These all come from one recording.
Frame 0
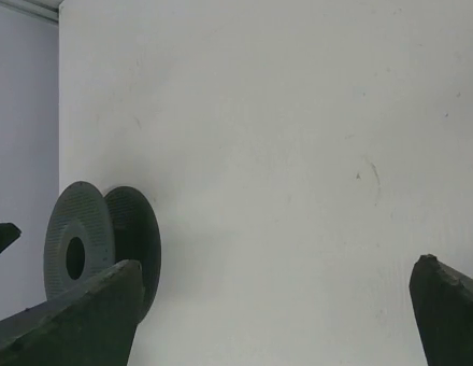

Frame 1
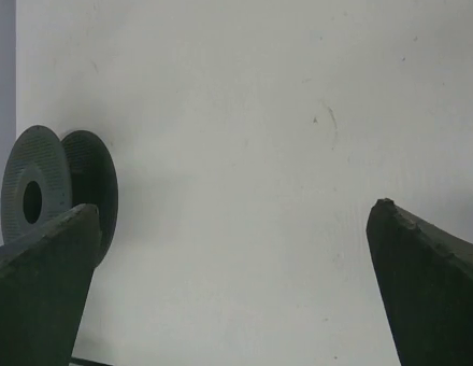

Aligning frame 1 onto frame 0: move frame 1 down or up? down
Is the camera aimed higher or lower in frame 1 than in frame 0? lower
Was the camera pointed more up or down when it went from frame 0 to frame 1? down
